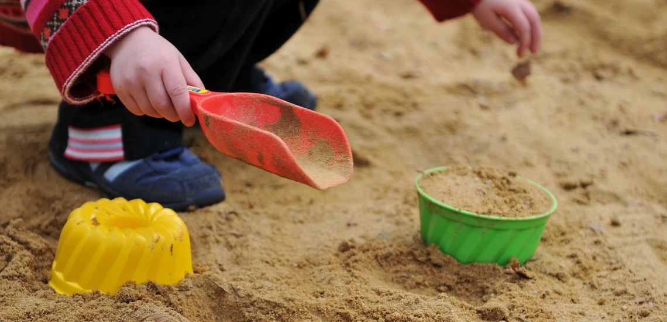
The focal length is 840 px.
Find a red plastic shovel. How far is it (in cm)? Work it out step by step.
Position in the image: (270, 133)
Edge pixels: (98, 74), (351, 165)
Apparent span = sqrt((351 - 98)**2 + (165 - 74)**2) = 269 px
Real span ~ 20.9 cm
Depth = focal length * real span / apparent span = 840 * 20.9 / 269 = 65.3 cm
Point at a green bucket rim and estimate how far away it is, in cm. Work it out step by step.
Position in the image: (481, 215)
Edge pixels: (418, 189), (552, 212)
Apparent span = sqrt((552 - 418)**2 + (212 - 189)**2) = 136 px
Real span ~ 11.3 cm
Depth = focal length * real span / apparent span = 840 * 11.3 / 136 = 69.8 cm
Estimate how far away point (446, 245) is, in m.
0.71
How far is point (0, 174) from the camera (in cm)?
81.0
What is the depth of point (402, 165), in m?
0.92
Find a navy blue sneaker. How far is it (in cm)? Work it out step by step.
Position in the image: (150, 179)
Edge pixels: (51, 164), (220, 185)
Apparent span = sqrt((220 - 51)**2 + (185 - 164)**2) = 170 px
Real span ~ 16.1 cm
Depth = focal length * real span / apparent span = 840 * 16.1 / 170 = 79.6 cm
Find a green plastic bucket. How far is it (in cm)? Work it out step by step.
Position in the image: (479, 230)
Edge pixels: (420, 218), (539, 241)
Apparent span = sqrt((539 - 420)**2 + (241 - 218)**2) = 121 px
Real span ~ 10.0 cm
Depth = focal length * real span / apparent span = 840 * 10.0 / 121 = 69.4 cm
